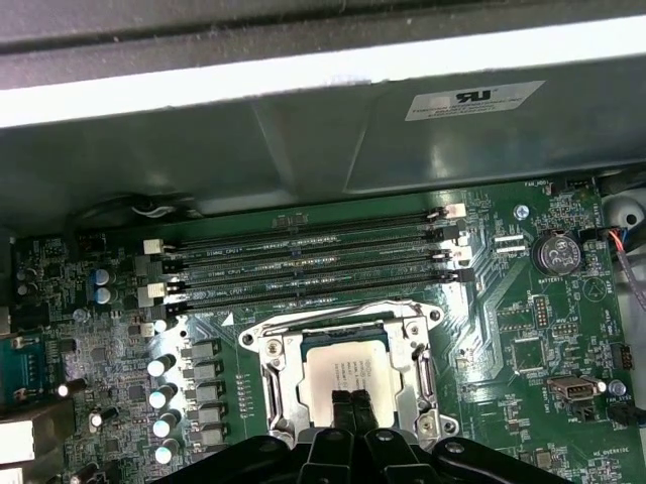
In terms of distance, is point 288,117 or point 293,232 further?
point 293,232

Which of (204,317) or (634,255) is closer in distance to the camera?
(204,317)

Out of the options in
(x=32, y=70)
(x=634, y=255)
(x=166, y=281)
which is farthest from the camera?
(x=634, y=255)

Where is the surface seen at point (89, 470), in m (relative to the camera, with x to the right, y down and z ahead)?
(-0.111, 0.106, 0.189)

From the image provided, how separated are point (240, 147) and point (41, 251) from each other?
0.474ft

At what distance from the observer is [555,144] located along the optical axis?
0.15 m

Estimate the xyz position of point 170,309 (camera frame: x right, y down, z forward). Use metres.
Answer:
(-0.071, 0.029, 0.188)

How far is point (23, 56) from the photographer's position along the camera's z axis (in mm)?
54

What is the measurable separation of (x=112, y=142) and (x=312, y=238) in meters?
0.11

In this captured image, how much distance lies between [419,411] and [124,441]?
0.15 meters

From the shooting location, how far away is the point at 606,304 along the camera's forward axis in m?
0.20

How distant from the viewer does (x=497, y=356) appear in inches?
7.90

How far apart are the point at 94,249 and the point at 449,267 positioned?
177mm

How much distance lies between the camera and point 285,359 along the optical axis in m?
0.20

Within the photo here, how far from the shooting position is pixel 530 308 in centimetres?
20.3

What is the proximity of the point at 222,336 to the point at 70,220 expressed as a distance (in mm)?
88

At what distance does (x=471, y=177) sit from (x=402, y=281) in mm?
61

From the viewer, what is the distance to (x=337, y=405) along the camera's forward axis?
0.14 meters

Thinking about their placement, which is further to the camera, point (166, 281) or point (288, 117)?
point (166, 281)

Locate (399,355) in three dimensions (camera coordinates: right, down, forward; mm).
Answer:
(37, 52, 193)

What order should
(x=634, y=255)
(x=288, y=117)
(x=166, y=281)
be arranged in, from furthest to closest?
1. (x=634, y=255)
2. (x=166, y=281)
3. (x=288, y=117)

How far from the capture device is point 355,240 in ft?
0.66

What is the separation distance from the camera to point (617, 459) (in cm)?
19.9
